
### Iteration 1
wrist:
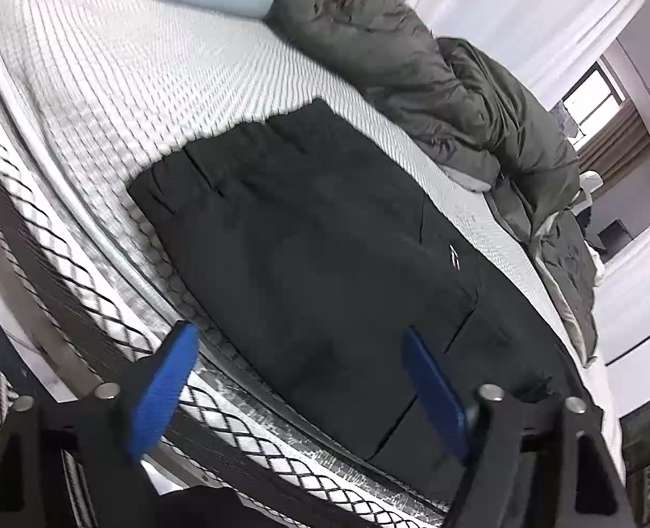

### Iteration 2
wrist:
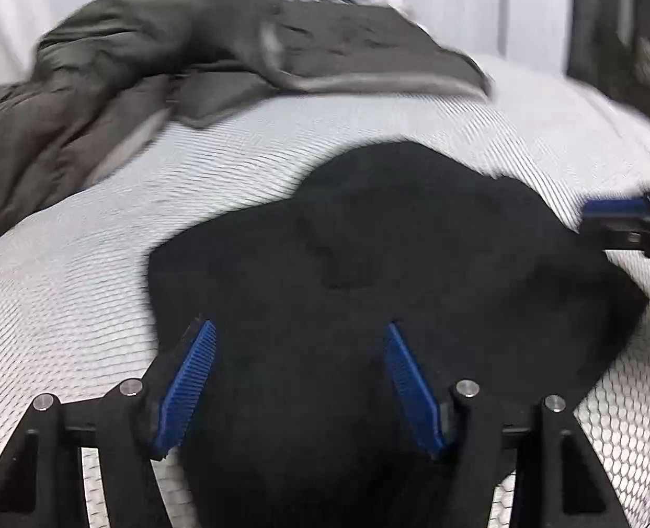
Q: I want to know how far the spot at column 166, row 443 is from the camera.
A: It's roughly 6.3 cm from the lens.
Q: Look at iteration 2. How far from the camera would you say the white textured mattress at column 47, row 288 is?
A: It's 25.1 cm away.
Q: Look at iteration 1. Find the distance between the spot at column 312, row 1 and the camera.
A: Roughly 55.2 cm.
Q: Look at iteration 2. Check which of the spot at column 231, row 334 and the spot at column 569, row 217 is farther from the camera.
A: Looks like the spot at column 569, row 217.
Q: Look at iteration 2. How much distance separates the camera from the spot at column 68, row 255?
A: Approximately 28.6 cm.
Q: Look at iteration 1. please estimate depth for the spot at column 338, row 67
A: 58.9 cm from the camera.
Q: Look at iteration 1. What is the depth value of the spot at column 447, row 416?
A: It's about 7.6 cm away.
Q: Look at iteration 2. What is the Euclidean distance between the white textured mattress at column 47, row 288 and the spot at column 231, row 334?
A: They're about 25.1 cm apart.
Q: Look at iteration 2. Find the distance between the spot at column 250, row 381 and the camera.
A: 16.2 cm from the camera.
